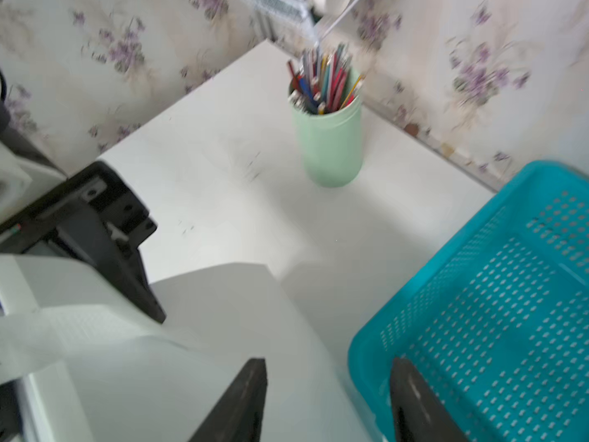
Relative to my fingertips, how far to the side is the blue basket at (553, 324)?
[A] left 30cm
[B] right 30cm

[B] right 30cm

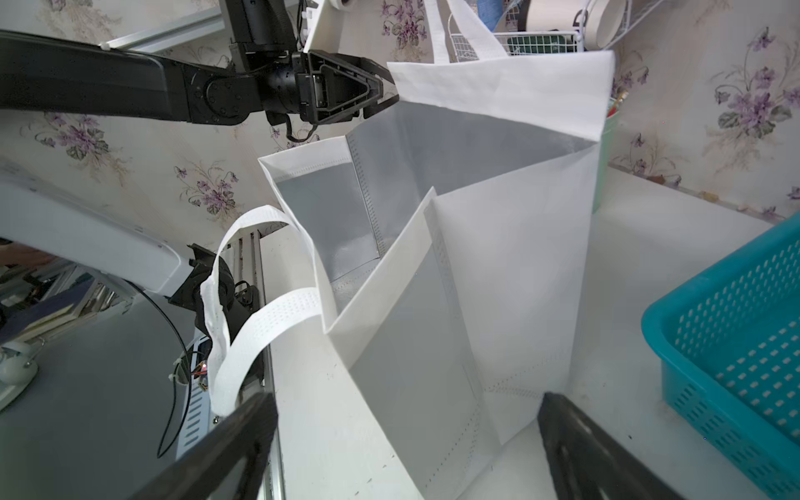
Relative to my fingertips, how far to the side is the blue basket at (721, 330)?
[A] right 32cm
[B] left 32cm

[A] right 32cm

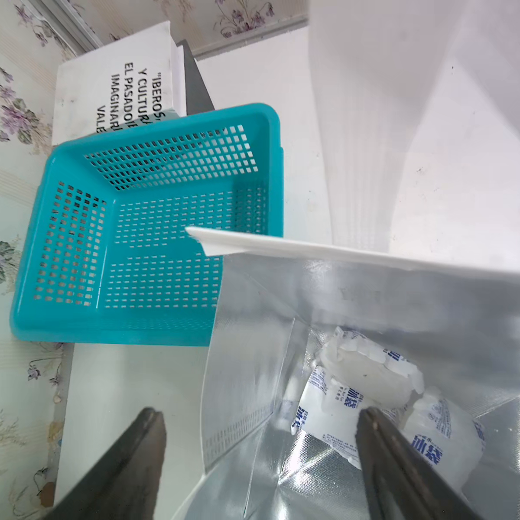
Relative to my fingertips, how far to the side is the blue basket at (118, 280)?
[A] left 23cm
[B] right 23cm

[A] left 23cm

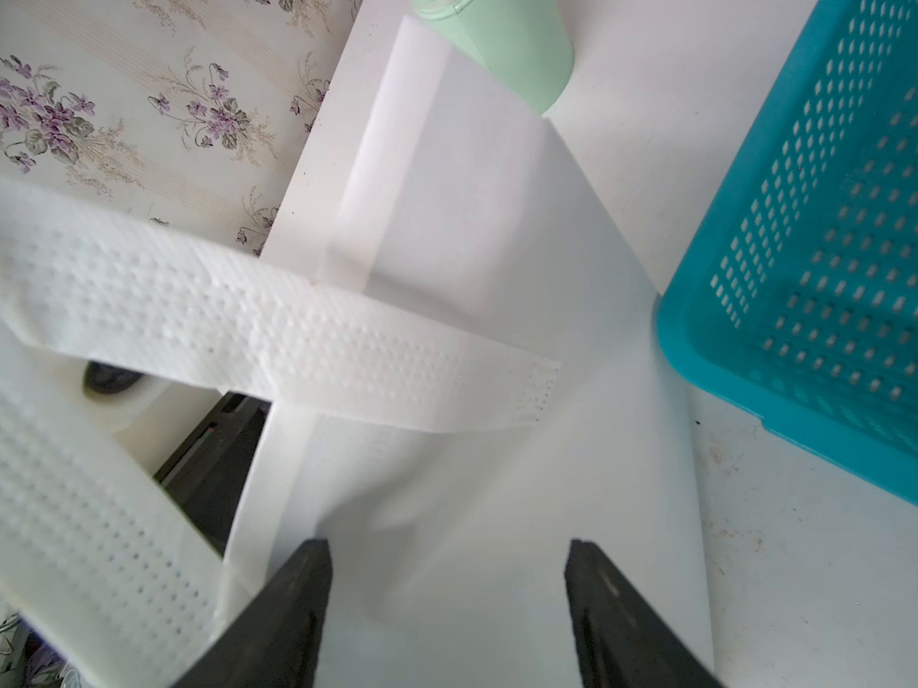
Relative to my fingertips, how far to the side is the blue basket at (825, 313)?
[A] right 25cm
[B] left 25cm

[A] right 25cm

